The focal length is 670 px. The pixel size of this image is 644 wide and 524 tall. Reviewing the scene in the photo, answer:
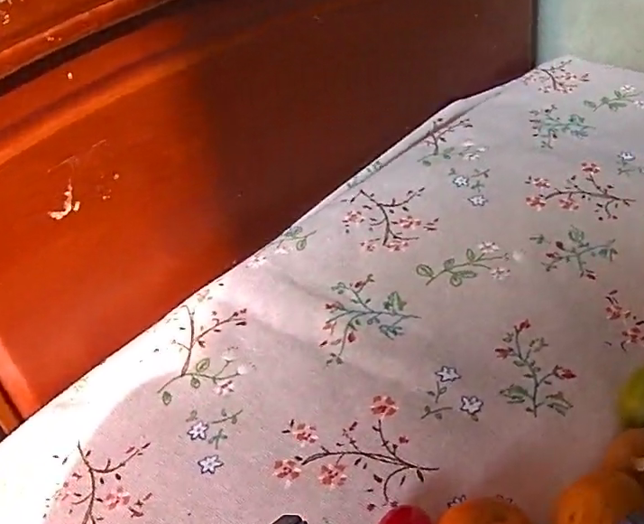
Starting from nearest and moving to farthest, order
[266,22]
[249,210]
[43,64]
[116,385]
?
[43,64]
[116,385]
[266,22]
[249,210]

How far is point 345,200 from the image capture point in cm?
37.3

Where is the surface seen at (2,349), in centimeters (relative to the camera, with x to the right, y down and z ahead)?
(-14.7, 3.3, 28.0)

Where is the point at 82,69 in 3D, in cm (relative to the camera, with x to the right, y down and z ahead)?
(-10.2, -8.2, 26.3)

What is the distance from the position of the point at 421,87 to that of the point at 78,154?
9.05 inches

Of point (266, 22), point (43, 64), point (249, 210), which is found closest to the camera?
point (43, 64)

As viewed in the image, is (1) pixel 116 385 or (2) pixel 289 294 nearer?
(1) pixel 116 385

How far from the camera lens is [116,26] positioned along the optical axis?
0.870ft

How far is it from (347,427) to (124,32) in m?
0.189

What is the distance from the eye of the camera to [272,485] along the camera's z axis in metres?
0.237

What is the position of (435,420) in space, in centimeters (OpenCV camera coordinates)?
(4.2, 6.0, 24.7)

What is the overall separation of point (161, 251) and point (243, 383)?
0.085 meters

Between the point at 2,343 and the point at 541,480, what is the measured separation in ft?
0.769

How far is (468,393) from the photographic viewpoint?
0.255 metres

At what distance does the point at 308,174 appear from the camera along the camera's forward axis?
0.379 m

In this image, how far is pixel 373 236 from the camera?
34.8 cm

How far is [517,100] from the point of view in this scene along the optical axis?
0.441m

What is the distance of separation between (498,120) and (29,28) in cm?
29.3

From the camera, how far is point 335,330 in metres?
0.296

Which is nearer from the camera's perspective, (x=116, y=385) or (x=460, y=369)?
(x=460, y=369)

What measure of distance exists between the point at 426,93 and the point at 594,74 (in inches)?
5.35

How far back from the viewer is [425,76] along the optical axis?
0.419 metres
